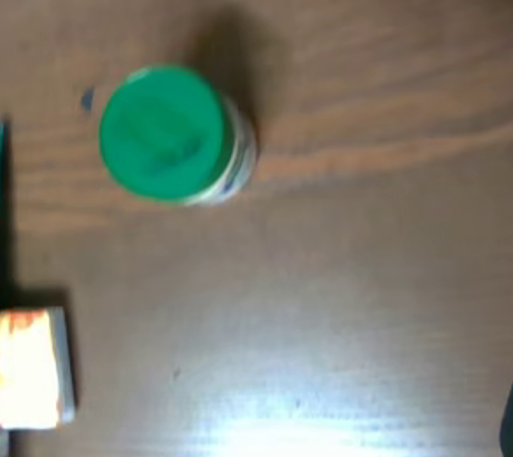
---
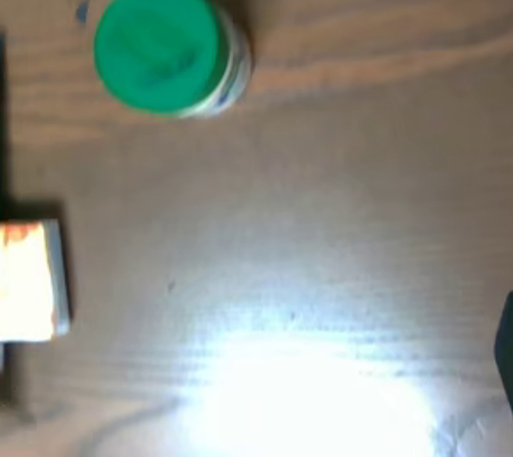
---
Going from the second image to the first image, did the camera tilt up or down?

up

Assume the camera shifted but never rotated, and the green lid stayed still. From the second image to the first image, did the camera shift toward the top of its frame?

yes

